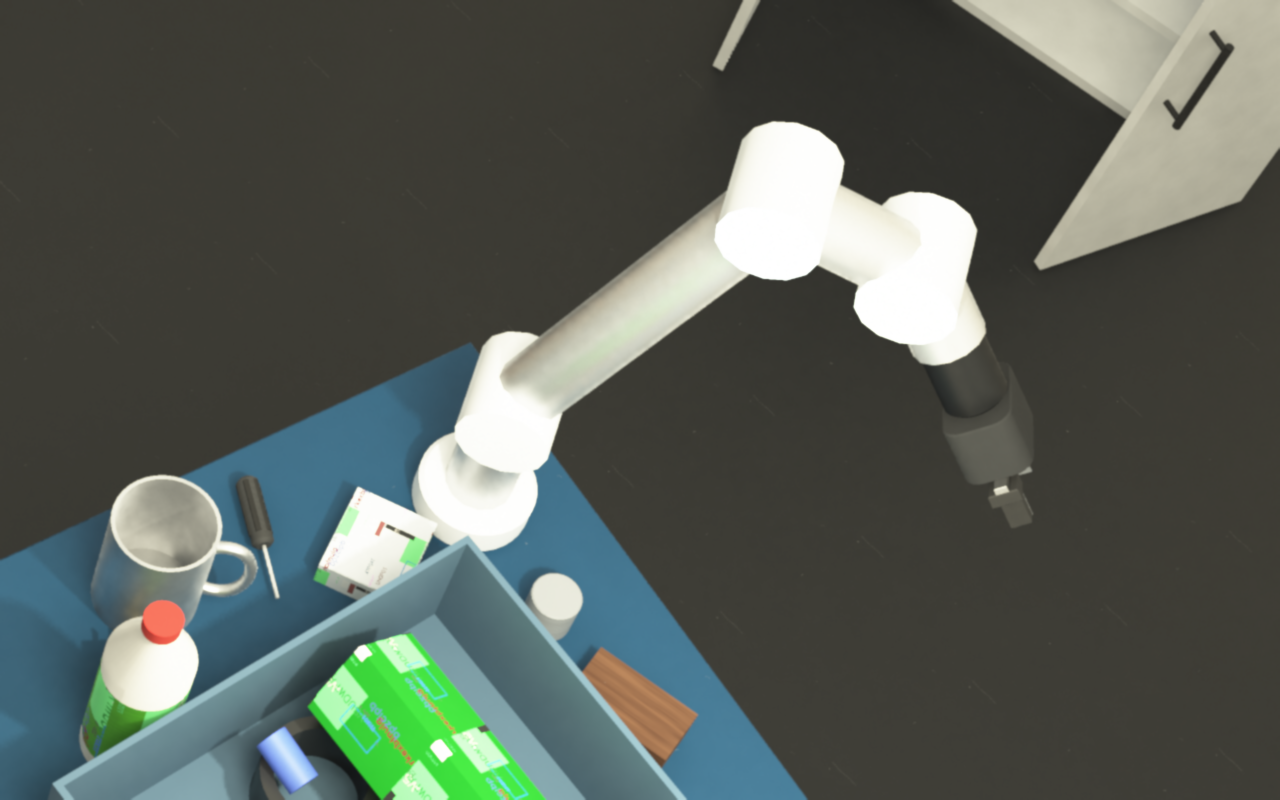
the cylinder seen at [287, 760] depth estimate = 8 ft
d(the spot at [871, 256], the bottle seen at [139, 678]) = 2 ft
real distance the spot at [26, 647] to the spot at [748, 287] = 5 ft
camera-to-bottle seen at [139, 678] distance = 8 ft
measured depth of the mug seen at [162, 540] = 9 ft
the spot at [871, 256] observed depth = 8 ft
